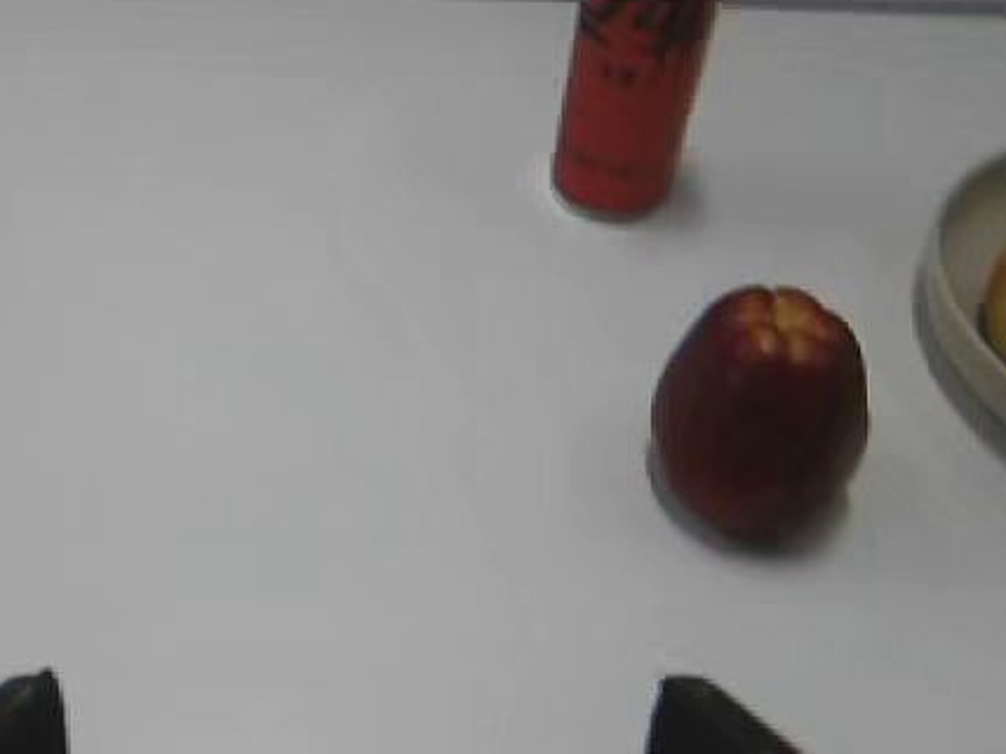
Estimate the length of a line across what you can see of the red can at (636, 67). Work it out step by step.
Physical span ≈ 5.5 cm
Edges: (569, 57), (699, 78)
Apparent span = √((699 - 569)² + (78 - 57)²) = 132 px
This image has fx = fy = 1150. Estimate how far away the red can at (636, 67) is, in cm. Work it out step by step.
Depth = focal length × physical span / apparent span = 1150 × 5.5 / 132 = 47.9 cm
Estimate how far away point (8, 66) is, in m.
0.618
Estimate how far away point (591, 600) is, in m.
0.411
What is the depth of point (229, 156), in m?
0.570
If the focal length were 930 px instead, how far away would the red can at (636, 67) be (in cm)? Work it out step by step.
Depth = focal length × physical span / apparent span = 930 × 5.5 / 132 = 38.8 cm
